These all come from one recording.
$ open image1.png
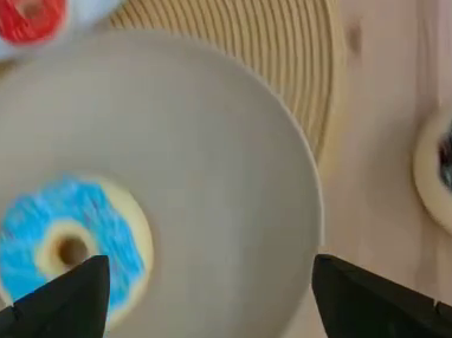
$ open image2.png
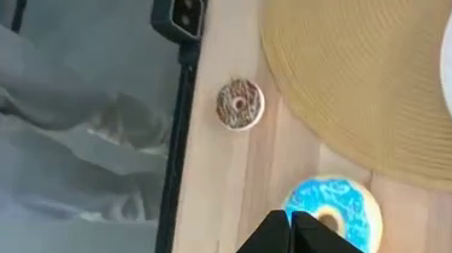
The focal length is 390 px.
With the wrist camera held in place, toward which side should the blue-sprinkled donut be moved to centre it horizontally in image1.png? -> right
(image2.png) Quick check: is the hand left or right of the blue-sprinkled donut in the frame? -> left
